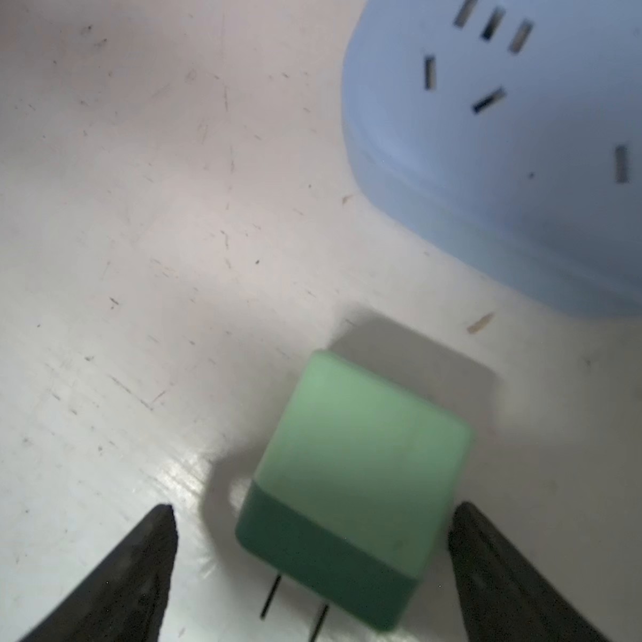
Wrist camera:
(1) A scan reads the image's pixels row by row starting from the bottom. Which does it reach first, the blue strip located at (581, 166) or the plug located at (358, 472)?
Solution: The plug
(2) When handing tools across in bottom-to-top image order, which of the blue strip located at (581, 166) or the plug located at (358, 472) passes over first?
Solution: The plug
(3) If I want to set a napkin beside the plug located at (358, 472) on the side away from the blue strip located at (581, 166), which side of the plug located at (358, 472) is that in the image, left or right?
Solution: Left
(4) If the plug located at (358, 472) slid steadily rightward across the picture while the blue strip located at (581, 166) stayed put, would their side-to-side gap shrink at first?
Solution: Yes
